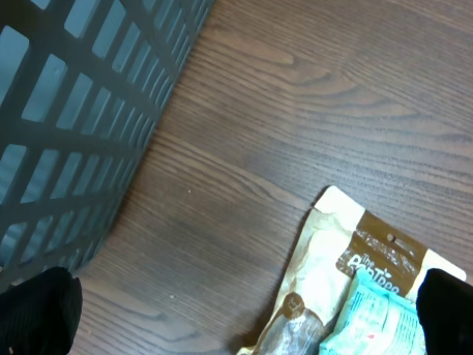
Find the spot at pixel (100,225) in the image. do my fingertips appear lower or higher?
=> Lower.
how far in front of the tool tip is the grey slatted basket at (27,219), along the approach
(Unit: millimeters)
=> 66 mm.
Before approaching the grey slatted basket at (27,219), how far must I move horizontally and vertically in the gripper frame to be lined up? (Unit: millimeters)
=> Left by 103 mm; down by 22 mm.
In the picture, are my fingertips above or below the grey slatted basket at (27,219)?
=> Below.
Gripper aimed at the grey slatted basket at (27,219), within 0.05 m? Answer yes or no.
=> No.
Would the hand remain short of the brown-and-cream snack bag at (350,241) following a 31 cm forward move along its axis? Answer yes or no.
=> No.
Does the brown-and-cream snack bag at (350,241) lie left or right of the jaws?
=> Right.
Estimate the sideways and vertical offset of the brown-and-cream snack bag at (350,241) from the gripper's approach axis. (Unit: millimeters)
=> Right by 104 mm; down by 123 mm.
